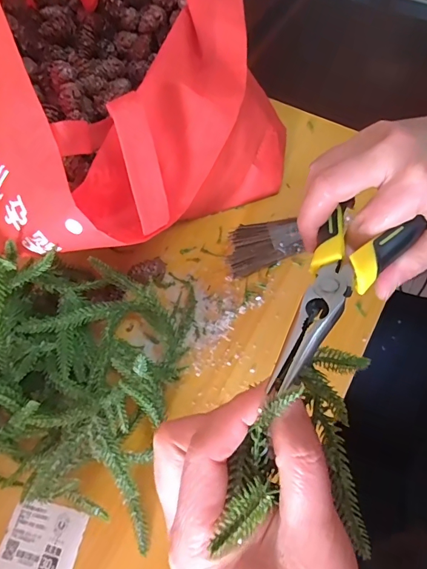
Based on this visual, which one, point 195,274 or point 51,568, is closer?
point 51,568

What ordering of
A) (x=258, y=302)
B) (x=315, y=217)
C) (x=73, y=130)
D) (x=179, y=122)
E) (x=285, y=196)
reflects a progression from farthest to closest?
1. (x=285, y=196)
2. (x=258, y=302)
3. (x=179, y=122)
4. (x=73, y=130)
5. (x=315, y=217)

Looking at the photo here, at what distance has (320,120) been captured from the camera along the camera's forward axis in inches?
18.72

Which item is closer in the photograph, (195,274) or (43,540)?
(43,540)

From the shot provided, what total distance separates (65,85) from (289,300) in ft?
0.978

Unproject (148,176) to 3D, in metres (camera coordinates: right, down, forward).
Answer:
(-0.047, -0.079, 0.292)

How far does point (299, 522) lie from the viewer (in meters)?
0.165

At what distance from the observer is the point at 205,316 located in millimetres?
393

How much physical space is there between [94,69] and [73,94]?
5.6cm

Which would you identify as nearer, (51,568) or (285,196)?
(51,568)

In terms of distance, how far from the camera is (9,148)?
0.965 ft

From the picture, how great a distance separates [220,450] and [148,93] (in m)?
0.263

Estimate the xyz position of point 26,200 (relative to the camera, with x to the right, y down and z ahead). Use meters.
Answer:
(-0.131, -0.061, 0.293)

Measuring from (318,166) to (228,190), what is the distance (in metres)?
0.189

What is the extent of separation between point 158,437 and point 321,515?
0.071 meters

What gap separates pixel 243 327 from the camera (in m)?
0.387

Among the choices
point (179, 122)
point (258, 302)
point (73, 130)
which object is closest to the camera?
point (73, 130)

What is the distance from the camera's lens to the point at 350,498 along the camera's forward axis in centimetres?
21.7

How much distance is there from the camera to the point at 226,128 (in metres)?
0.328

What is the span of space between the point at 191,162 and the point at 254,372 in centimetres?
19.0

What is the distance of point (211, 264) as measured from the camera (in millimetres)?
416

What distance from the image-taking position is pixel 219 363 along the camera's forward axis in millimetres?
378

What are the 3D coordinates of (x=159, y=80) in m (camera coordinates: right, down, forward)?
(-0.043, -0.161, 0.307)
